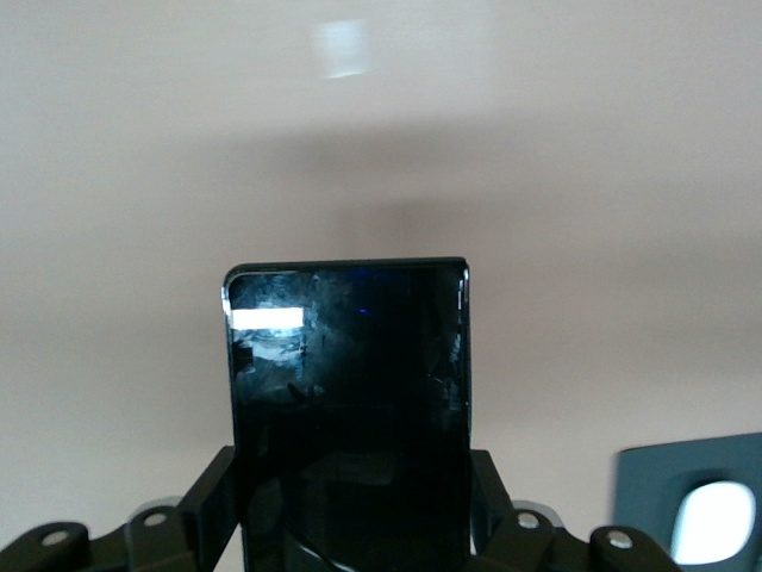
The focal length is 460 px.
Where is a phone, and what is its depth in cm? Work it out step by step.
Pixel: (348, 350)
Edges: (234, 417), (470, 414)
Size in the image = √((470 - 234)² + (417 - 414)²) = 236 px
True size ≈ 6.8 cm
Distance from the camera = focal length · true size / size in the image = 460 · 6.8 / 236 = 13.3 cm
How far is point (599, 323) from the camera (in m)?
0.371
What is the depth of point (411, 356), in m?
0.130
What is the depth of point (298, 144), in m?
0.310
